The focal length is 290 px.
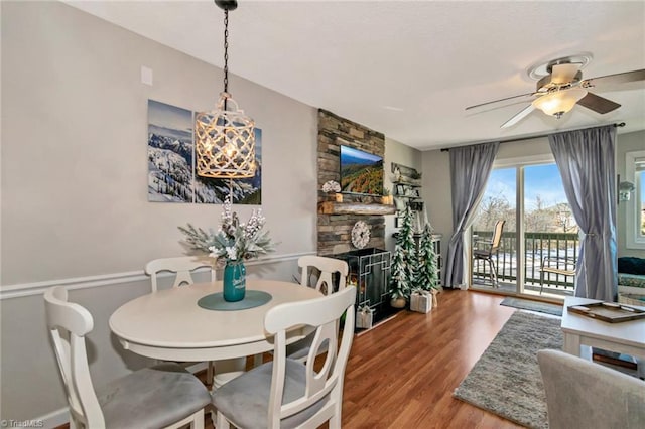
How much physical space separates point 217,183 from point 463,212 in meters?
4.28

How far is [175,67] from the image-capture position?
2.20 m

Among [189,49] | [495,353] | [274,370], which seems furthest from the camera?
[495,353]

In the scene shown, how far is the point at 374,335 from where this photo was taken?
318 centimetres

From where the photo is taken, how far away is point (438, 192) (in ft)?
18.0

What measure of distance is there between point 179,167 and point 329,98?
67.1 inches

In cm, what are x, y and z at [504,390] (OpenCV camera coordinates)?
(137, 133, 216)

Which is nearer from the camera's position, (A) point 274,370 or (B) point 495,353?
(A) point 274,370

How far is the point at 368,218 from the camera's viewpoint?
4.13 meters

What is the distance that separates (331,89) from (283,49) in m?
0.79

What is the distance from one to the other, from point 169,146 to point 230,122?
83 centimetres

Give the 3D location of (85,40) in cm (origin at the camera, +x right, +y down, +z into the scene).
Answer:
(-149, -109, 180)

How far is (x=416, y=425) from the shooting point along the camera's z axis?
1.82m

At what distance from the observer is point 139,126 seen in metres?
2.03

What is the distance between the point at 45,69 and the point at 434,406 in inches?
129

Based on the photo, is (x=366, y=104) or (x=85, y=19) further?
(x=366, y=104)

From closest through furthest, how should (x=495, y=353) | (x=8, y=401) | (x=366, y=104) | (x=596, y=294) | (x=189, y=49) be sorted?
(x=8, y=401), (x=189, y=49), (x=495, y=353), (x=366, y=104), (x=596, y=294)

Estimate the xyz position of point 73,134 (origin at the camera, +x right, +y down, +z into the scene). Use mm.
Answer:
(-1537, -494, 1763)

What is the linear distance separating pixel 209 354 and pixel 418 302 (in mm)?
3384

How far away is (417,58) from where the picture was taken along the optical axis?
7.36 feet

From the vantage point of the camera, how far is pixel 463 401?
2.05 m

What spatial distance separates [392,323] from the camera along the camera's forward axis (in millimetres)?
3533
